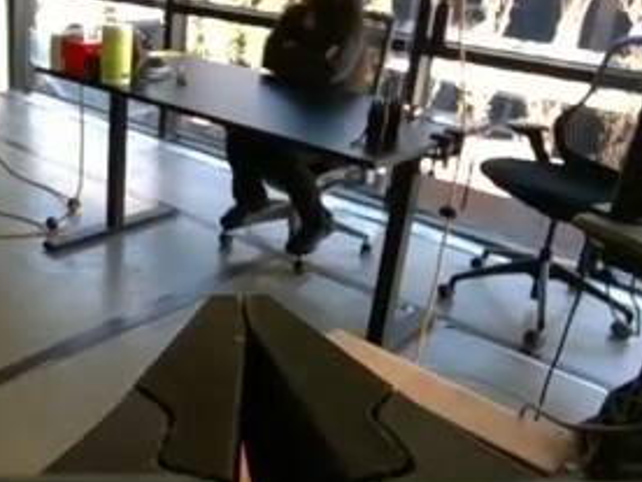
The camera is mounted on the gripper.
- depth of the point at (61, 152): 430.0 cm.
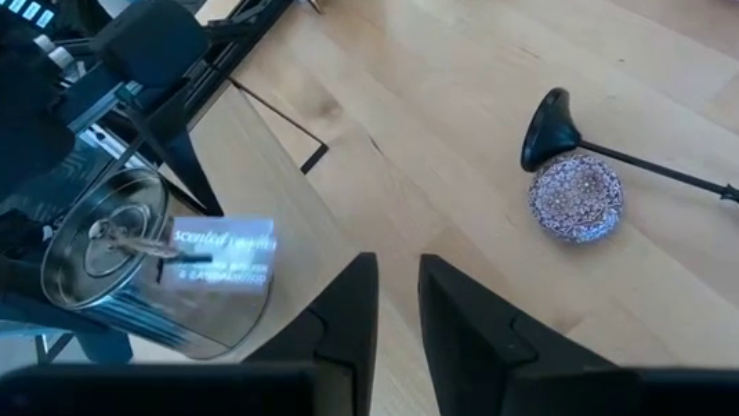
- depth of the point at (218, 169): 36.3 cm.
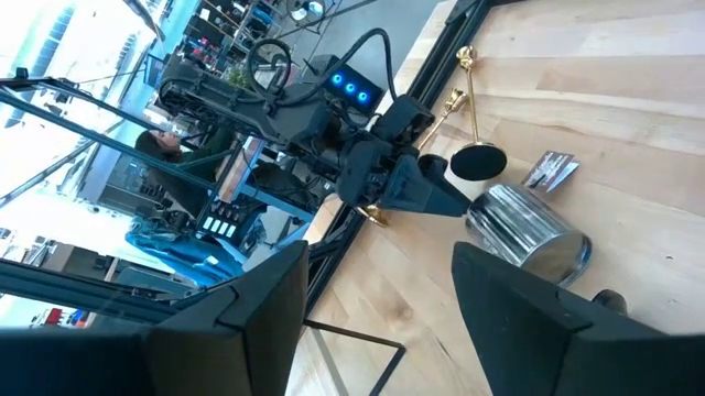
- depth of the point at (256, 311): 6.3 cm.
